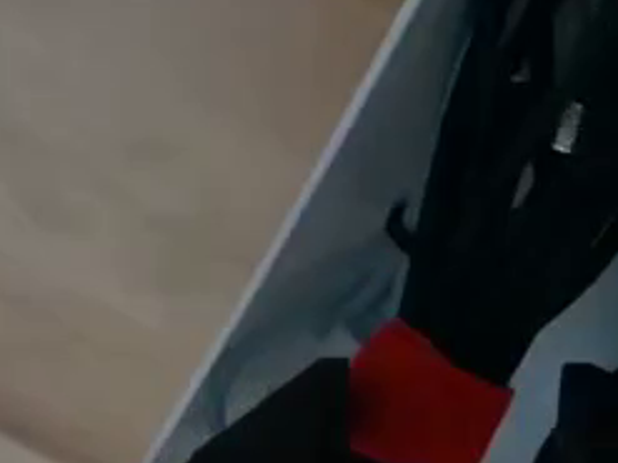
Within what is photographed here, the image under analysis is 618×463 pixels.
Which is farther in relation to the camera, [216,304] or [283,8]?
[216,304]

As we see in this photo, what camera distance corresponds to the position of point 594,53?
0.11m

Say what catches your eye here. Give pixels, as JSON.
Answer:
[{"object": "red band", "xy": [424, 401]}]

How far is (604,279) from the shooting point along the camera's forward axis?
6.26 inches

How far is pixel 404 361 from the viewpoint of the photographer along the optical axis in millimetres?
103

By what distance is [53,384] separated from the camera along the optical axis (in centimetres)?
19.4

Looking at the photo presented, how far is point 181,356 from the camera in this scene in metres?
0.19

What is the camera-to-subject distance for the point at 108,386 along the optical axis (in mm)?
192

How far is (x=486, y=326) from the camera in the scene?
0.11 meters

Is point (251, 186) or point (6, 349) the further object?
point (6, 349)

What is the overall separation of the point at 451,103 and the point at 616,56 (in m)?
0.02

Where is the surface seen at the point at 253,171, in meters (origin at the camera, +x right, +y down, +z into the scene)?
(-0.011, -0.012, 0.170)

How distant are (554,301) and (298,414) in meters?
0.04

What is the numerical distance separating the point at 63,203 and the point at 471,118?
10.0cm

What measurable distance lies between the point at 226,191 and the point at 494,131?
2.94 inches

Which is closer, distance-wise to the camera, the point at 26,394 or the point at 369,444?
the point at 369,444

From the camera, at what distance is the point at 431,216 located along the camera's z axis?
0.376ft

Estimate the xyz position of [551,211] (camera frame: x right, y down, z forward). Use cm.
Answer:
(3.3, -0.3, 10.6)
